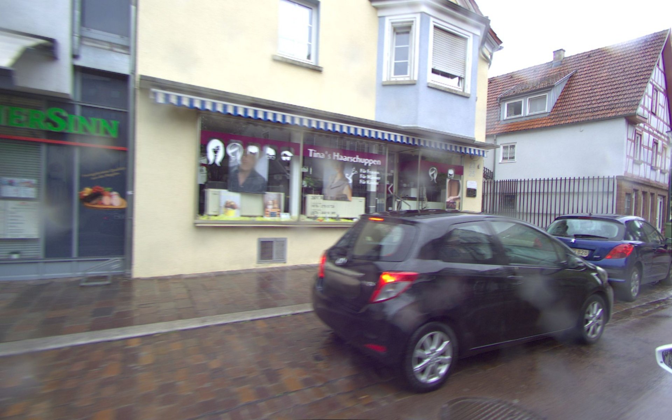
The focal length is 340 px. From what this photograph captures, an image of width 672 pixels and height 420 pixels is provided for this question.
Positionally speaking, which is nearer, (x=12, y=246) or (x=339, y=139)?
(x=12, y=246)

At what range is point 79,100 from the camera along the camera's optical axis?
606 centimetres

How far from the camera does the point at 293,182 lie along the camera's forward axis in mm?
7826

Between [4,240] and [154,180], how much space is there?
2495 millimetres

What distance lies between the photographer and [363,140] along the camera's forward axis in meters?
8.93

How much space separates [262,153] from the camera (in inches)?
286

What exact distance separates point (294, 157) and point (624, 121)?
1750 centimetres

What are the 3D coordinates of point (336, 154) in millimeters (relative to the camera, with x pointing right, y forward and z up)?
(-42, 8162, 1331)

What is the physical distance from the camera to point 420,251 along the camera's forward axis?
291 cm

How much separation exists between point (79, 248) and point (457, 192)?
9.32m

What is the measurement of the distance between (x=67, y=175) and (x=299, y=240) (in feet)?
14.5

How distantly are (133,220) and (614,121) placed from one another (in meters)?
20.2

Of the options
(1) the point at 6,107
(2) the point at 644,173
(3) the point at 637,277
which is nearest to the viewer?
(1) the point at 6,107

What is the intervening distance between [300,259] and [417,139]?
4.23 meters

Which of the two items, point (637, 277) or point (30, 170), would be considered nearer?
point (30, 170)

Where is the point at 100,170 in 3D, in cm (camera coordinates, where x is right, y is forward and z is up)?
(-431, 625, 73)

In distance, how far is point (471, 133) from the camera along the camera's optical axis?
998cm

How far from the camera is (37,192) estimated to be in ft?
19.0

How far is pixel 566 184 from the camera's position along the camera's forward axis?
1792 centimetres

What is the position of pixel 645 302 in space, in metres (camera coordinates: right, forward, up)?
(5.20, 5.84, -1.47)

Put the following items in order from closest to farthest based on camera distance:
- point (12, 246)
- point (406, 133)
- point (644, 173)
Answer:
point (12, 246) → point (406, 133) → point (644, 173)

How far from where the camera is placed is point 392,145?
9782 millimetres

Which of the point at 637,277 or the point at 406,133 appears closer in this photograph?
the point at 637,277
